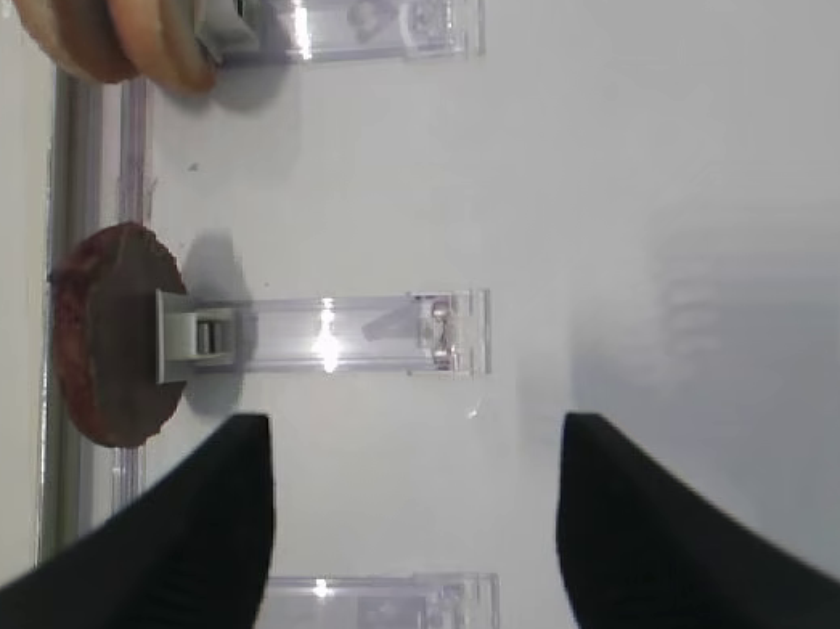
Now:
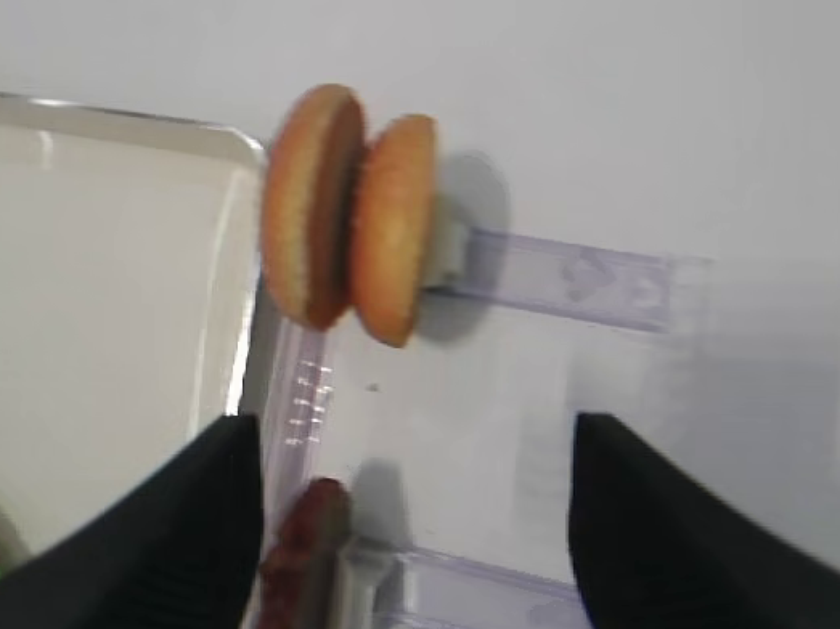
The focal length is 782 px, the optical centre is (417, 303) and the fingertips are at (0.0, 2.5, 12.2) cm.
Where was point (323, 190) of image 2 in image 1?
out of view
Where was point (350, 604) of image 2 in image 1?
[172, 329]
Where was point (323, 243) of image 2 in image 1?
out of view
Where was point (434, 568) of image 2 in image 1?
[276, 315]
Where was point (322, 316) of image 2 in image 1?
[88, 56]
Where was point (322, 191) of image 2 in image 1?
out of view
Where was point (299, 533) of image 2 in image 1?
[90, 249]
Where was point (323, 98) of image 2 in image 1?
out of view
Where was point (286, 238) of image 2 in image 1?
out of view
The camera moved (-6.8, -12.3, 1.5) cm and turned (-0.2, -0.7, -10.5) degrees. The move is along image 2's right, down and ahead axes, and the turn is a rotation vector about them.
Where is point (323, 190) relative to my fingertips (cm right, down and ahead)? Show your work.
In image 1: out of view, so can't triangulate
Depth ≈ 26.9 cm
Right of the camera = (x − centre x) × depth / focal length = (323 − 417) × 26.9 / 782 = -3.2 cm
Down from the camera = (y − centre y) × depth / focal length = (190 − 303) × 26.9 / 782 = -3.9 cm
From the fingertips = (right, down, depth) − fingertips = (-3.2, -3.9, 26.9) − (0.0, 2.5, 12.2) = (-3.2, -6.4, 14.7) cm
Between the fingers? no
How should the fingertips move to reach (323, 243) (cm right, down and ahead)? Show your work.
In image 1: out of view, so can't triangulate
Depth ≈ 27.4 cm
Right of the camera = (x − centre x) × depth / focal length = (323 − 417) × 27.4 / 782 = -3.3 cm
Down from the camera = (y − centre y) × depth / focal length = (243 − 303) × 27.4 / 782 = -2.1 cm
From the fingertips = (right, down, depth) − fingertips = (-3.3, -2.1, 27.4) − (0.0, 2.5, 12.2) = (-3.3, -4.6, 15.2) cm
Between the fingers? no
